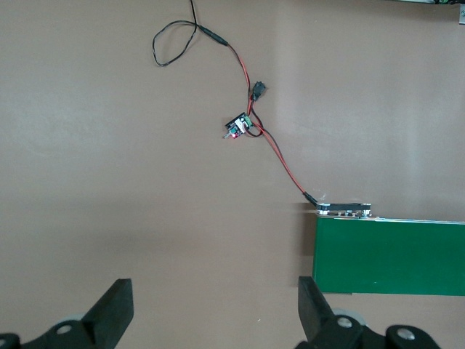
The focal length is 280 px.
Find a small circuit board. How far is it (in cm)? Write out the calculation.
Position in the image: (237, 126)
Edge pixels: (225, 134), (249, 119)
Apparent span = sqrt((249 - 225)**2 + (134 - 119)**2) = 28 px
Physical span ~ 6.0 cm
Depth = focal length * physical span / apparent span = 280 * 6.0 / 28 = 60.0 cm
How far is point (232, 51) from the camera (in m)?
0.588
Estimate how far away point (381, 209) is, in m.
0.621
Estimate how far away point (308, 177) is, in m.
0.611
